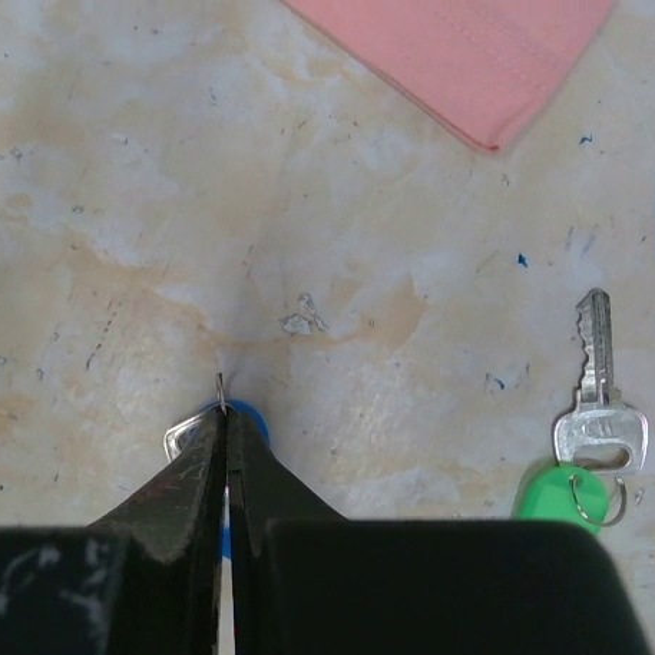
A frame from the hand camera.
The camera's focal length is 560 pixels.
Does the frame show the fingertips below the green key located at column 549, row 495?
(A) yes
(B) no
(B)
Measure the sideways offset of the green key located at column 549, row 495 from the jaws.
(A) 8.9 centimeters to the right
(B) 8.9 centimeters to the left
(A)
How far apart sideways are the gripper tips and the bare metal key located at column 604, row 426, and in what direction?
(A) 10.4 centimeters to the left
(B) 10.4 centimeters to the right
(B)
